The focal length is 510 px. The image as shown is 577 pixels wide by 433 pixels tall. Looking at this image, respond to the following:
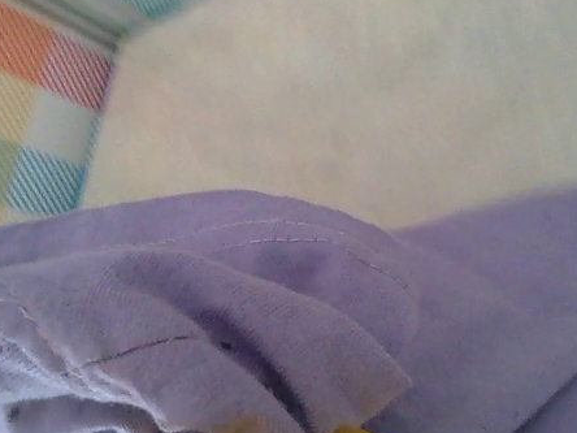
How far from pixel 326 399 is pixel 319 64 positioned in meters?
0.371

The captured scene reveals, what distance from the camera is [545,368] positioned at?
203 mm

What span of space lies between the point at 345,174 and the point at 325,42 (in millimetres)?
124

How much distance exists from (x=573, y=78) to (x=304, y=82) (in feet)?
0.692

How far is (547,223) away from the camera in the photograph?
0.801ft

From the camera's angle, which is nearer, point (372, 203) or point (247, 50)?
point (372, 203)

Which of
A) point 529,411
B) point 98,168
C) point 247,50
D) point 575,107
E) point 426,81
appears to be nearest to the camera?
point 529,411

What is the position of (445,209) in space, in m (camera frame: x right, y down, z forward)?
(0.092, -0.004, 0.300)

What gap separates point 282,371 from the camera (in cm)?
7.9

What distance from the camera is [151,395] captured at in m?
0.076

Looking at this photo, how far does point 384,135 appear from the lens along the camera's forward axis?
0.350m

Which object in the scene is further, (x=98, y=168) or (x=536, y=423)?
(x=98, y=168)

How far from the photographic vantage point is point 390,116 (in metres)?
0.350

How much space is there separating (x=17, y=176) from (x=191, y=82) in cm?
31.7

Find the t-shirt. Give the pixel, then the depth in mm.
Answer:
[208, 307], 83 mm

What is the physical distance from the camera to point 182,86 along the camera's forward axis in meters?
0.577

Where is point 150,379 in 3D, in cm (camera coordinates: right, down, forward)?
(-2.1, 2.5, 7.6)

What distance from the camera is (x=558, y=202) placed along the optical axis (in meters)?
0.246
